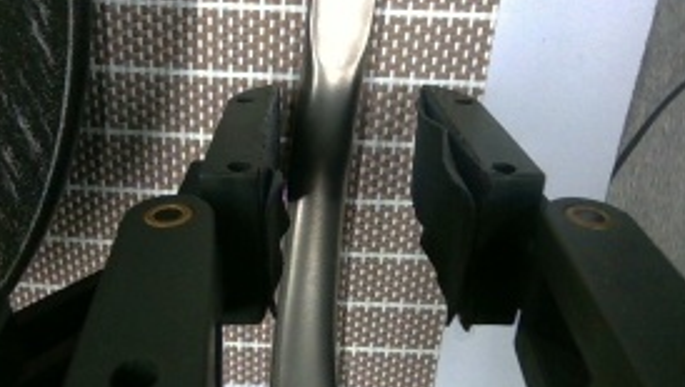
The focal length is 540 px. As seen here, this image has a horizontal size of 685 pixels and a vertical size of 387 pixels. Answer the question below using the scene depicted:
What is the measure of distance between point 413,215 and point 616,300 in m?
0.06

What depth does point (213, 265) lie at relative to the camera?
64 millimetres

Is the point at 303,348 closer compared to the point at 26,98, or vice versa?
the point at 26,98

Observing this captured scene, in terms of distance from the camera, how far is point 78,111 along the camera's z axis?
0.08 m

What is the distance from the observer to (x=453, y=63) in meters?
0.10

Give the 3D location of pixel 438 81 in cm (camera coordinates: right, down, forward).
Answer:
(1.8, -2.2, 10.4)

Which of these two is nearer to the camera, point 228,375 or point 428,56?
point 428,56

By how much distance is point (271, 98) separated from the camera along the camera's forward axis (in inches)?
3.87

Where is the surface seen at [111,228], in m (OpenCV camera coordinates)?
(-0.050, 0.008, 0.116)

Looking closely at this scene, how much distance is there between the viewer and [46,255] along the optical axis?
0.12 meters

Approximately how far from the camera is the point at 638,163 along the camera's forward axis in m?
0.81

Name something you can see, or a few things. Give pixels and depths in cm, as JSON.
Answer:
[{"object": "metal knife", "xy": [333, 103], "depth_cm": 10.3}, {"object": "striped mat", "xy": [196, 3], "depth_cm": 9.5}]

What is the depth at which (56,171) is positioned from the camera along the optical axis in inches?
3.35

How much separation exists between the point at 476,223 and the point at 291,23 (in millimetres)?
50

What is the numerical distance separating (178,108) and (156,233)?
44mm

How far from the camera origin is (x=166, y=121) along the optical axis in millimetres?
105

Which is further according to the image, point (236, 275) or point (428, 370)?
point (428, 370)
